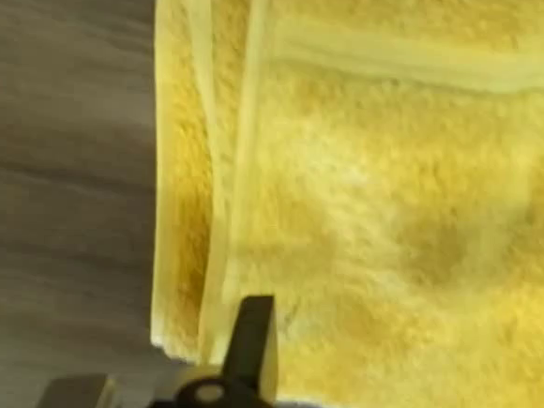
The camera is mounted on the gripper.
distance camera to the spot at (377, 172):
6.7 in
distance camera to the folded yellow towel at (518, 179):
6.8 in
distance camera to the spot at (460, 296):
7.7 in
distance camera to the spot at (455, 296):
7.7 in
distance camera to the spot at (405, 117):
6.5 in
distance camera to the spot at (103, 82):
7.7 in
